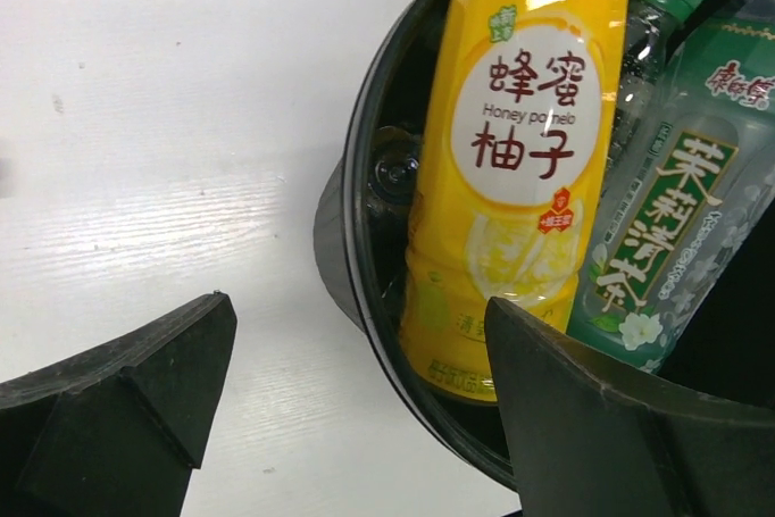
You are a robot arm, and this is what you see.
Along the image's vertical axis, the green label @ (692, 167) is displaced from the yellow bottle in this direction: down.
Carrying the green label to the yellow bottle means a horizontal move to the left in the frame.
